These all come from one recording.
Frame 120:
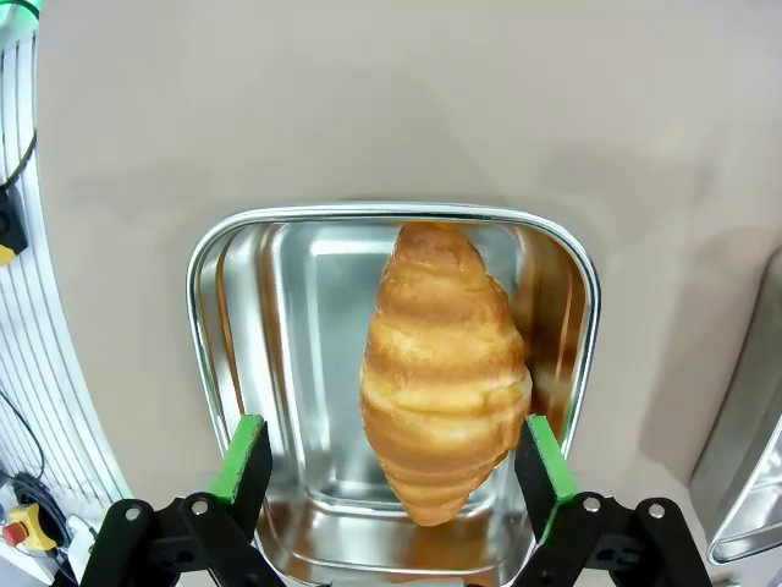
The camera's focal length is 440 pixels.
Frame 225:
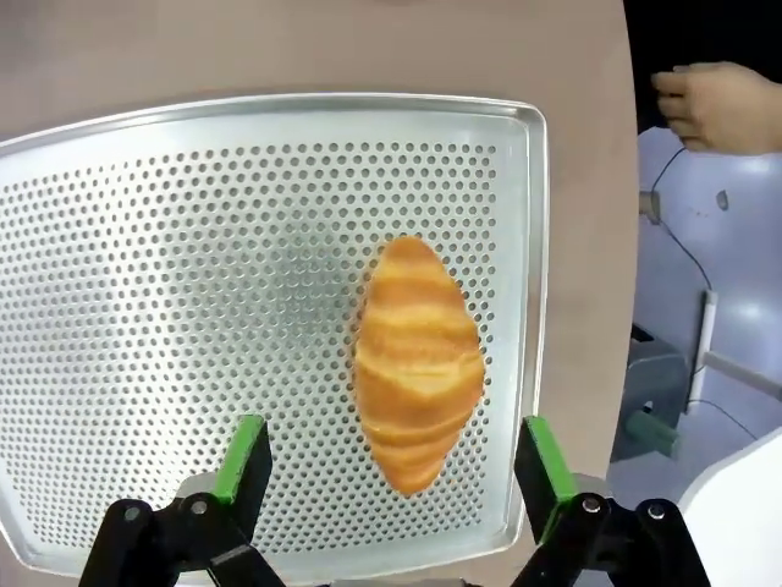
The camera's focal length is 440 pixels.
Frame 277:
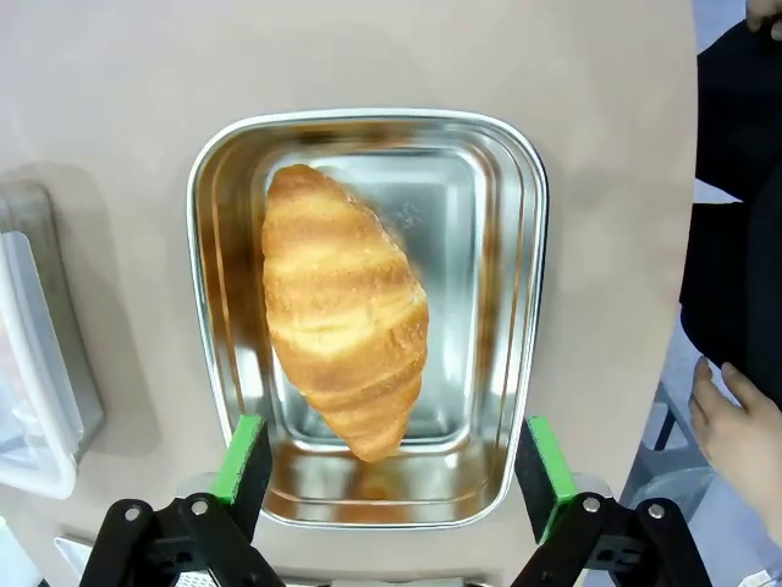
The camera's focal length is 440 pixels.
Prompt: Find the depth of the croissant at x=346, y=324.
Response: 165 mm

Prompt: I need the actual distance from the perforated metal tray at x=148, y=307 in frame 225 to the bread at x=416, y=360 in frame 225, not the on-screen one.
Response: 147 mm

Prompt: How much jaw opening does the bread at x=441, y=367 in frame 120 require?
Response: 64 mm

